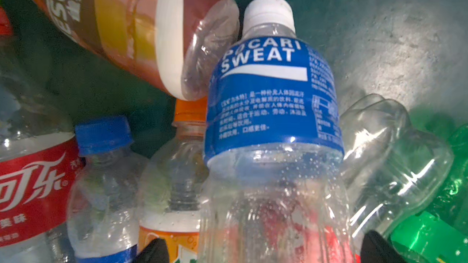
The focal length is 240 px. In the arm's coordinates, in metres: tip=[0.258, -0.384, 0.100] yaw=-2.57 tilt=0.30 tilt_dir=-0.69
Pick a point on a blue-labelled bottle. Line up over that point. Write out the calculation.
Blue-labelled bottle: pixel (274, 100)
Where the gripper would land: (269, 154)
Offset right in the image ≈ 0.006 m
Offset up in the image ≈ 0.051 m
Image right, in the arm's axes = (cos(yaw), sin(yaw)) = (cos(-2.57), sin(-2.57)) = (-0.841, -0.541)
Image up, in the arm's axes = (-sin(yaw), cos(yaw)) = (0.541, -0.841)
Move = offset right * image right + offset up * image up = 0.006 * (-0.841, -0.541) + 0.051 * (0.541, -0.841) = (0.023, -0.046) m
Goal = tip + move = (0.258, -0.384) + (0.023, -0.046) = (0.281, -0.430) m
Length of the move = sqrt(0.023^2 + (-0.046)^2) = 0.051 m
Lined up to begin with (within 0.02 m)? 0.051 >= 0.02, so no
